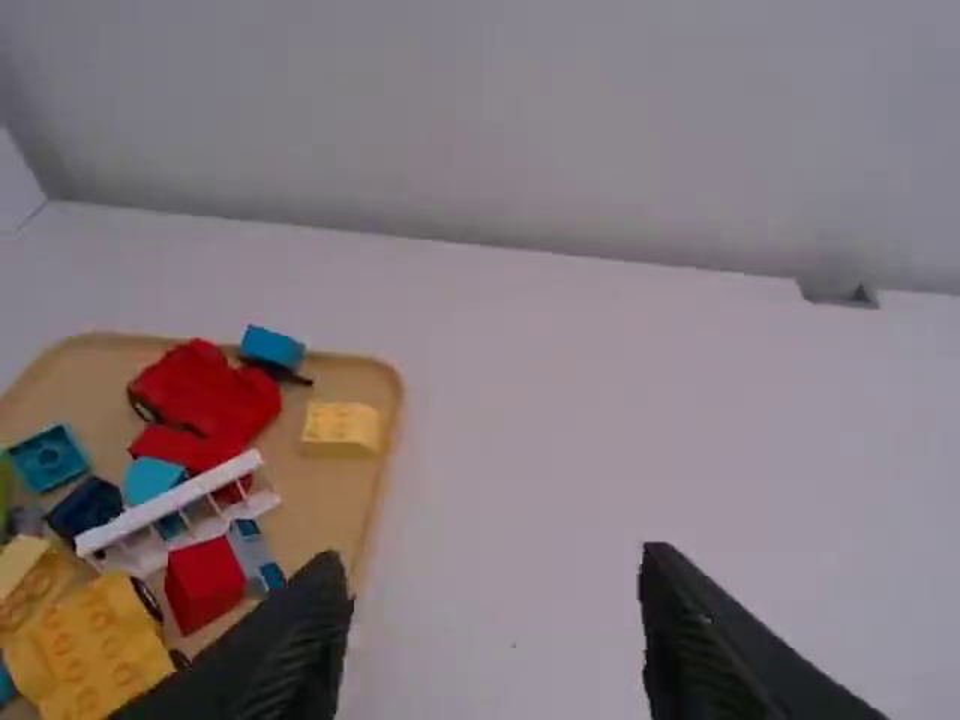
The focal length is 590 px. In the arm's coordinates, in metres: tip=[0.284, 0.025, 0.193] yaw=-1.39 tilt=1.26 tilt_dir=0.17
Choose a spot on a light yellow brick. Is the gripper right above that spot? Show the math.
Light yellow brick: at (342, 428)
Going straight down, the gripper lands: below the picture
Gap right in the picture ~ -0.092 m
Gap up in the picture ~ 0.199 m
Picture right, in the arm's axes = (cos(yaw), sin(yaw)) = (cos(-1.39), sin(-1.39)) = (0.180, -0.984)
Picture up, in the arm's axes = (-sin(yaw), cos(yaw)) = (0.984, 0.180)
Move = gap right * picture right + gap up * picture up = -0.092 * (0.180, -0.984) + 0.199 * (0.984, 0.180) = (0.179, 0.126) m
New position = tip + move = (0.284, 0.025) + (0.179, 0.126) = (0.463, 0.151) m
Length of the move = sqrt(0.179**2 + 0.126**2) = 0.219 m
Lined up (within 0.02 m)? 0.219 >= 0.02, so no
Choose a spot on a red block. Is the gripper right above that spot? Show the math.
Red block: at (204, 582)
Going straight down, the gripper lands: below the picture
Gap right in the picture ~ -0.143 m
Gap up in the picture ~ 0.092 m
Picture right, in the arm's axes = (cos(yaw), sin(yaw)) = (cos(-1.39), sin(-1.39)) = (0.180, -0.984)
Picture up, in the arm's axes = (-sin(yaw), cos(yaw)) = (0.984, 0.180)
Move = gap right * picture right + gap up * picture up = -0.143 * (0.180, -0.984) + 0.092 * (0.984, 0.180) = (0.065, 0.157) m
New position = tip + move = (0.284, 0.025) + (0.065, 0.157) = (0.349, 0.182) m
Length of the move = sqrt(0.065**2 + 0.157**2) = 0.170 m
Lined up (within 0.02 m)? 0.170 >= 0.02, so no
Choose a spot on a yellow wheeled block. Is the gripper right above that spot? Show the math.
Yellow wheeled block: at (95, 650)
Going straight down, the gripper lands: below the picture
Gap right in the picture ~ -0.184 m
Gap up in the picture ~ 0.060 m
Picture right, in the arm's axes = (cos(yaw), sin(yaw)) = (cos(-1.39), sin(-1.39)) = (0.180, -0.984)
Picture up, in the arm's axes = (-sin(yaw), cos(yaw)) = (0.984, 0.180)
Move = gap right * picture right + gap up * picture up = -0.184 * (0.180, -0.984) + 0.060 * (0.984, 0.180) = (0.026, 0.192) m
New position = tip + move = (0.284, 0.025) + (0.026, 0.192) = (0.310, 0.217) m
Length of the move = sqrt(0.026**2 + 0.192**2) = 0.194 m
Lined up (within 0.02 m)? 0.194 >= 0.02, so no
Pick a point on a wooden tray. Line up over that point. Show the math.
Wooden tray: at (378, 452)
Going straight down, the gripper lands: below the picture
Gap right in the picture ~ -0.069 m
Gap up in the picture ~ 0.193 m
Picture right, in the arm's axes = (cos(yaw), sin(yaw)) = (cos(-1.39), sin(-1.39)) = (0.180, -0.984)
Picture up, in the arm's axes = (-sin(yaw), cos(yaw)) = (0.984, 0.180)
Move = gap right * picture right + gap up * picture up = -0.069 * (0.180, -0.984) + 0.193 * (0.984, 0.180) = (0.177, 0.103) m
New position = tip + move = (0.284, 0.025) + (0.177, 0.103) = (0.461, 0.128) m
Length of the move = sqrt(0.177**2 + 0.103**2) = 0.205 m
Lined up already (within 0.02 m)? 0.205 >= 0.02, so no
